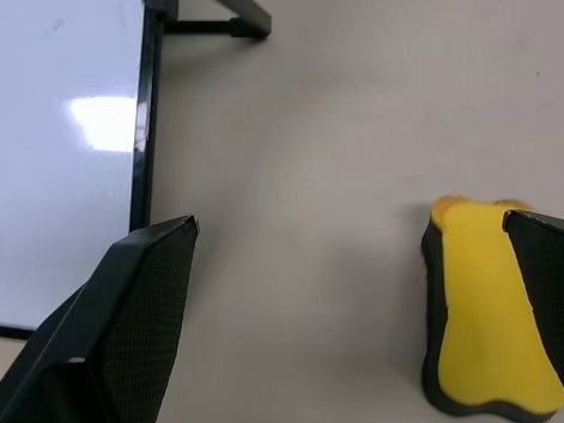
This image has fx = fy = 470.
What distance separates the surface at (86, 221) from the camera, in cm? 15 centimetres
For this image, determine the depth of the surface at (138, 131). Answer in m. 0.15 metres
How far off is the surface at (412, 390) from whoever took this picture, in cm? 19 centimetres
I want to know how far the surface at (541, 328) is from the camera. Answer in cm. 9 centimetres
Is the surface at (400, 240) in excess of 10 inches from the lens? nope
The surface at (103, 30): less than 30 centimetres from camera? yep
